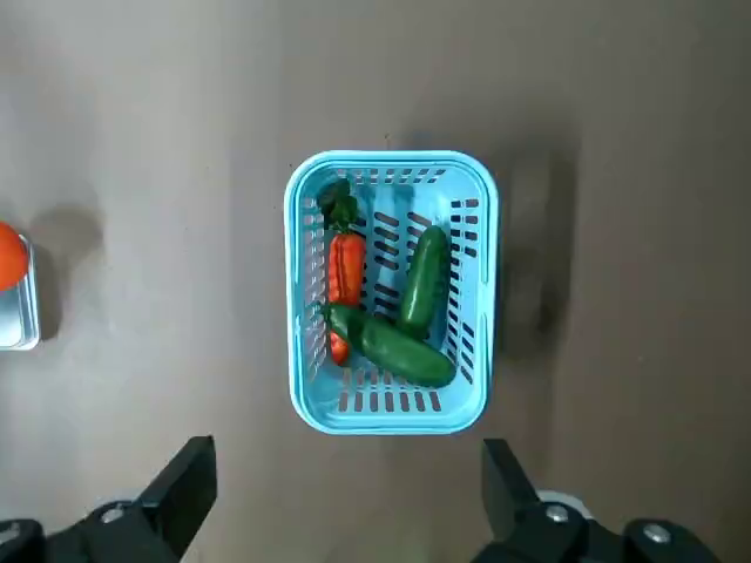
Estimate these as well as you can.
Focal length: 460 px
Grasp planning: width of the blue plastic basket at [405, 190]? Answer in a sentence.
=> Side to side, the width of the blue plastic basket at [405, 190] is about 7.7 in.
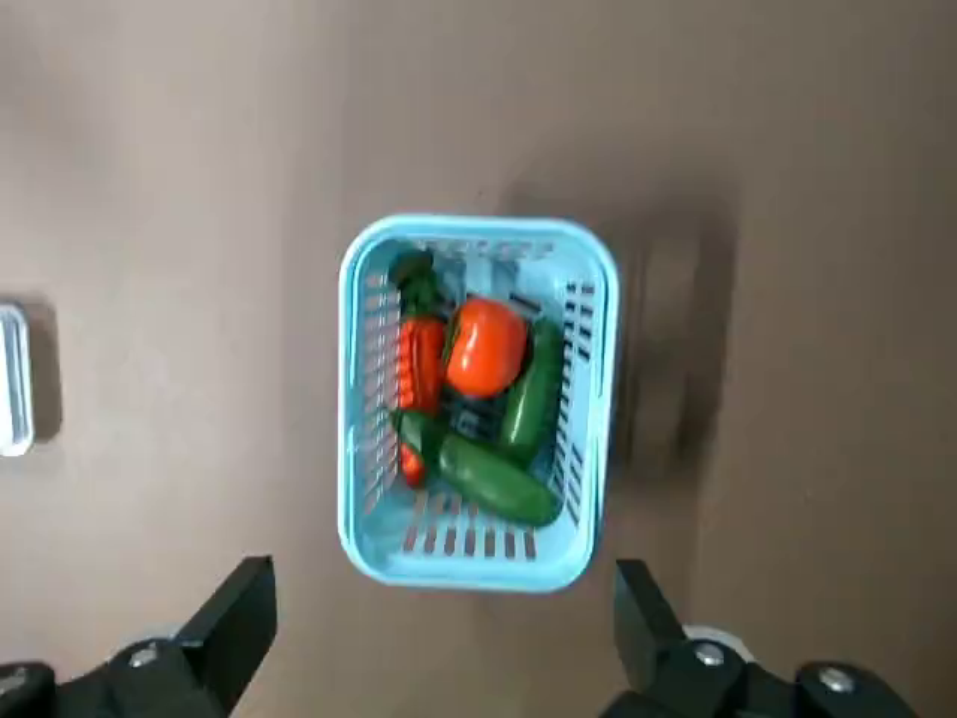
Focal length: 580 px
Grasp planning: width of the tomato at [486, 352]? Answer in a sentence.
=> Side to side, the width of the tomato at [486, 352] is about 2.5 in.
